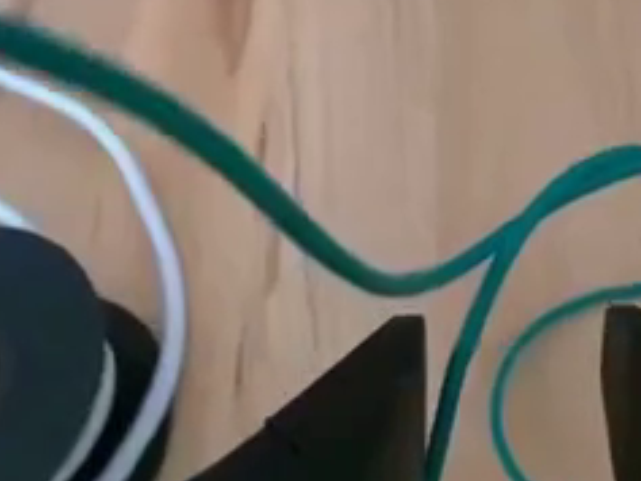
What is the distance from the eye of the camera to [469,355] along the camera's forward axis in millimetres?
187

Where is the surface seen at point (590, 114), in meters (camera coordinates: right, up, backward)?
(0.067, 0.031, -0.208)

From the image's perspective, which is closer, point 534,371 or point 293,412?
point 293,412

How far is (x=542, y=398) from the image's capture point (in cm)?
17.9

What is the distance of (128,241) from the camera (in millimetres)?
224

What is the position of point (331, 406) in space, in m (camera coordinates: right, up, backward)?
(0.001, -0.014, -0.077)

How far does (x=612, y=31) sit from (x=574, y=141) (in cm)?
3.7

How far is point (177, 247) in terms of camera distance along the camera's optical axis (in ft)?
0.72

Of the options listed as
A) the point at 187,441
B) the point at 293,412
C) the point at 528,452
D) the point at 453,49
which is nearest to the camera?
the point at 293,412

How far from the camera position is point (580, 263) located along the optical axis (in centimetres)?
19.1

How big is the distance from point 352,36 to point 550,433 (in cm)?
12.1

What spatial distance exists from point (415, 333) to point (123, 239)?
14.1 cm

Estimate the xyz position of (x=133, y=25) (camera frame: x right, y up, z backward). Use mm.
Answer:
(-53, 63, -262)

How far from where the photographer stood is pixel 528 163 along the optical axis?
20.6cm

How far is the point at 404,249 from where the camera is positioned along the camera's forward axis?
20.4cm

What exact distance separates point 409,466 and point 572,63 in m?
0.17

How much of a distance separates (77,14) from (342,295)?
13.0 cm

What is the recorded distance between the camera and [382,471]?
2.62 inches

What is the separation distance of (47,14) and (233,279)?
4.57 inches

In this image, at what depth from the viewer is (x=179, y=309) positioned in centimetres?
20.7

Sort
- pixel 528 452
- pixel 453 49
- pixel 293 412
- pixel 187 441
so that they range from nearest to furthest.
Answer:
pixel 293 412
pixel 528 452
pixel 187 441
pixel 453 49

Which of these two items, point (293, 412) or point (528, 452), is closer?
point (293, 412)
